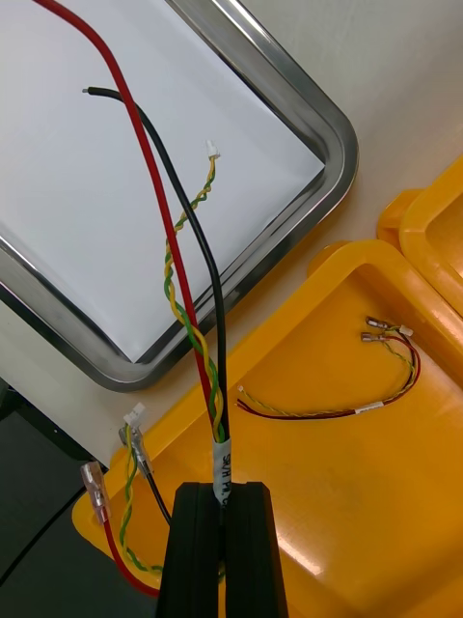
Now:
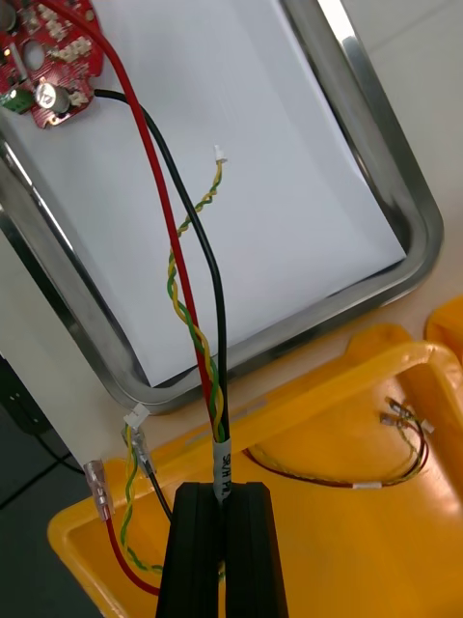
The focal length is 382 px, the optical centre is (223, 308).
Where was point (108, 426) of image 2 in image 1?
[110, 415]
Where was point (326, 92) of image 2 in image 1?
[206, 33]
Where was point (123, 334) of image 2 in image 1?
[95, 324]
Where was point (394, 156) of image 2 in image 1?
[282, 72]
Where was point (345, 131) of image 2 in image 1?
[236, 66]
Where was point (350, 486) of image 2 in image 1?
[353, 412]
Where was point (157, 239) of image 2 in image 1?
[97, 226]
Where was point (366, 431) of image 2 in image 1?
[351, 354]
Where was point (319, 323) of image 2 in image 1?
[264, 258]
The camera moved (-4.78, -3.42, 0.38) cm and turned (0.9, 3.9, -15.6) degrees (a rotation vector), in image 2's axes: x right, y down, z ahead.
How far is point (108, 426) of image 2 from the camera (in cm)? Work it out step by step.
In image 1: (110, 415)
Lens distortion: small
Corrected for the turn = (110, 415) rotated by (-0.9, -3.9, 15.6) degrees = (54, 385)
Shift in x = 54 - 108 = -54 px
Pixels from centre = 54 - 223 = -169 px
Depth = (focal length · move right - pixels from centre · move ahead) / shift = (382 · (-4.78) - (-169) · 0.38) / (-54) = (-1825.96 - (-64.22)) / (-54) = -1761.74 / (-54) = 32.6 cm
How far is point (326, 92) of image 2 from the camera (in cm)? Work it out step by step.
In image 1: (206, 33)
Lens distortion: small
Corrected for the turn = (206, 33) rotated by (-0.9, -3.9, 15.6) degrees = (254, 44)
Shift in x = 254 - 326 = -72 px
Pixels from centre = 254 - 223 = 31 px
Depth = (focal length · move right - pixels from centre · move ahead) / shift = (382 · (-4.78) - 31 · 0.38) / (-72) = (-1825.96 - 11.78) / (-72) = -1837.74 / (-72) = 25.5 cm
